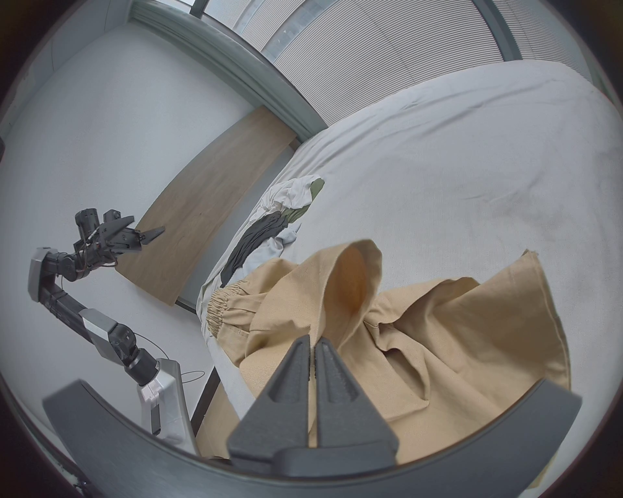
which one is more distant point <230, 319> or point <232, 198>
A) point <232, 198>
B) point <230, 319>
A
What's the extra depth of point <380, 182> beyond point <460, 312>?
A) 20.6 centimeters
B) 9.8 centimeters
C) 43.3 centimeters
A
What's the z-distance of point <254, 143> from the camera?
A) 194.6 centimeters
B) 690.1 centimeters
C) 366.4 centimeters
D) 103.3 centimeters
D
